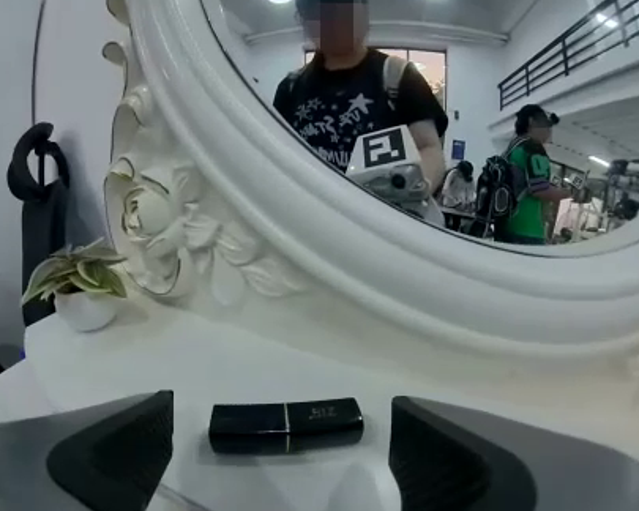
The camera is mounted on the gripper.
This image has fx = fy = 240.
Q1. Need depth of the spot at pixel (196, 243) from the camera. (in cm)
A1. 16.9 centimetres

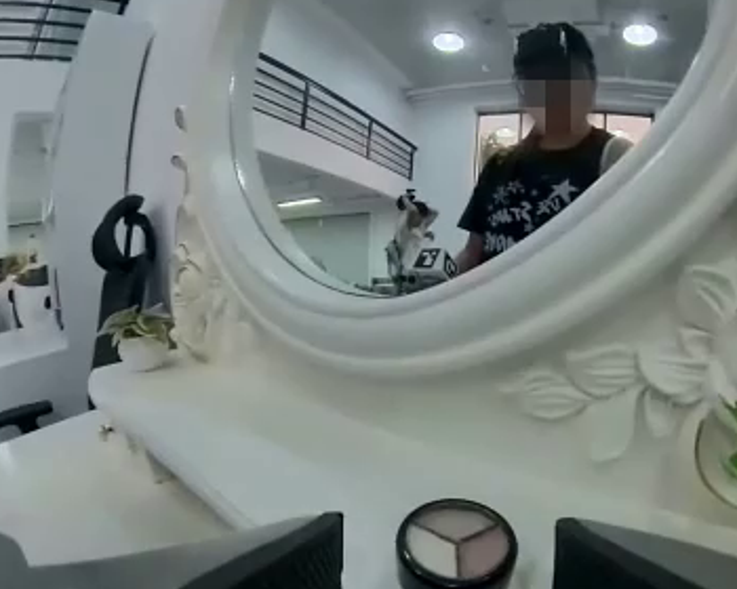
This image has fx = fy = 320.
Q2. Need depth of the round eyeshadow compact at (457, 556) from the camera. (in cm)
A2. 8.7 centimetres

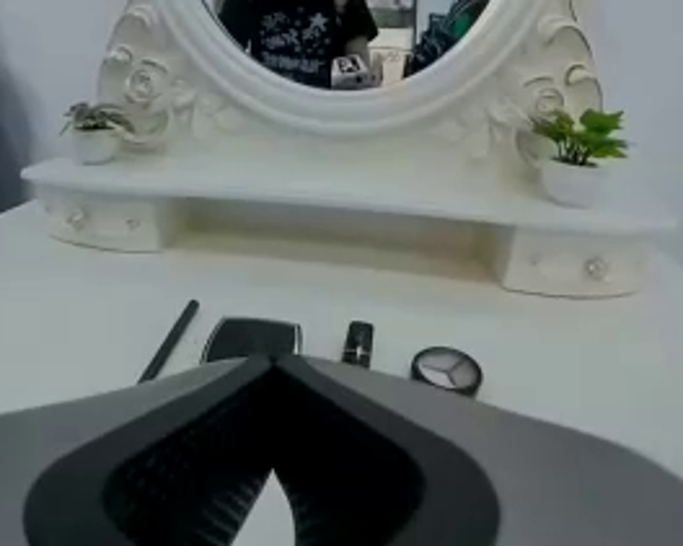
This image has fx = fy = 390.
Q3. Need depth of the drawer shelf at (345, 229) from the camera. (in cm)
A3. 50.0 centimetres

